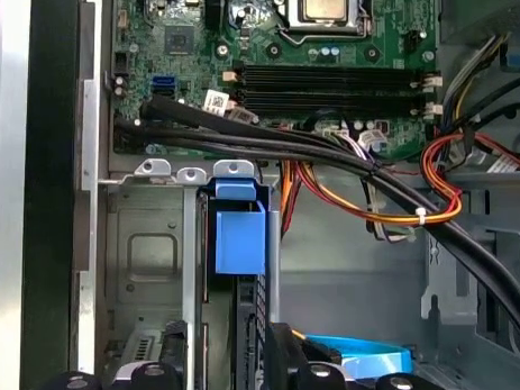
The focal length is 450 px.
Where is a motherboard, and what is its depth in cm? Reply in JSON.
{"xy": [275, 8], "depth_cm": 33.4}
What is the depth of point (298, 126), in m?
0.317
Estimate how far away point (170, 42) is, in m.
0.329
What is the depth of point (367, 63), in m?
0.333
